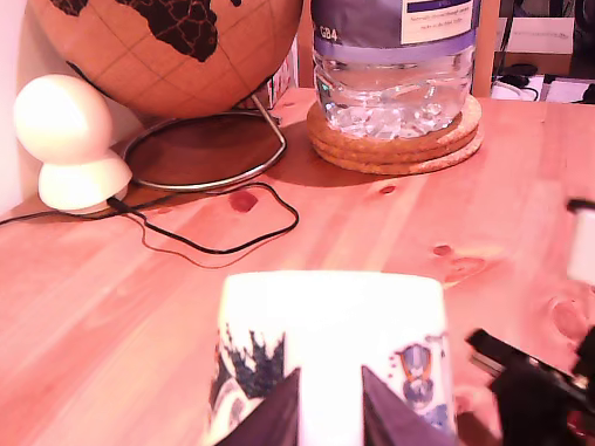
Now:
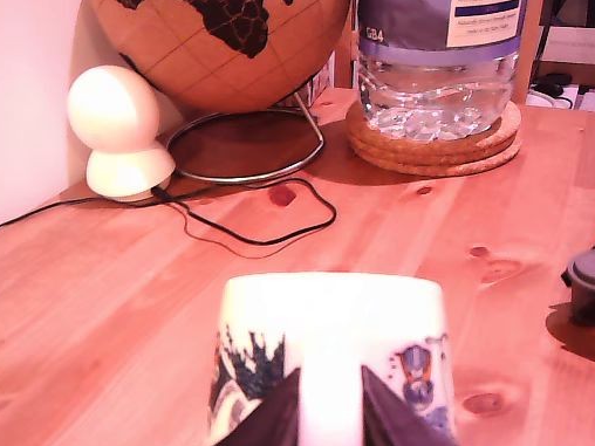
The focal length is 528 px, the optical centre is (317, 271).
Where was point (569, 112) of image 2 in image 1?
[529, 104]
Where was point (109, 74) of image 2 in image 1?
[55, 83]
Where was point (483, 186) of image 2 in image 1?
[446, 183]
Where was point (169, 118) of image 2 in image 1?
[123, 126]
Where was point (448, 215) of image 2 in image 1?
[411, 214]
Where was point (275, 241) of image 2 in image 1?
[236, 249]
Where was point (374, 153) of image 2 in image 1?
[336, 154]
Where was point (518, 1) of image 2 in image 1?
out of view
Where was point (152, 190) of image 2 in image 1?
[108, 201]
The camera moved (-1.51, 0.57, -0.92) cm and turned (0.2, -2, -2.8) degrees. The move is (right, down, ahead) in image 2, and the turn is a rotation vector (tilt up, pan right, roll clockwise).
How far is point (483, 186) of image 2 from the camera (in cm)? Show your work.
Match in image 1: (446, 183)
Lens distortion: small
Without the rotation = (446, 183) rotated by (-0.2, 2, 2.8) degrees = (470, 191)
Disparity in x = 470 − 483 = -13 px
Pixels from centre = 470 − 317 = 153 px
Depth = (focal length × move right − pixels from centre × move ahead) ÷ disparity = (528 × (-1.51) − 153 × (-0.92)) ÷ (-13) = (-797.28 − (-140.76)) ÷ (-13) = -656.52 ÷ (-13) = 50.5 cm
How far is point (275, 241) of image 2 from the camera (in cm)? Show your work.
Match in image 1: (236, 249)
Lens distortion: small
Without the rotation = (236, 249) rotated by (-0.2, 2, 2.8) degrees = (256, 247)
Disparity in x = 256 − 275 = -19 px
Pixels from centre = 256 − 317 = -61 px
Depth = (focal length × move right − pixels from centre × move ahead) ÷ disparity = (528 × (-1.51) − (-61) × (-0.92)) ÷ (-19) = (-797.28 − 56.12) ÷ (-19) = -853.4 ÷ (-19) = 44.9 cm
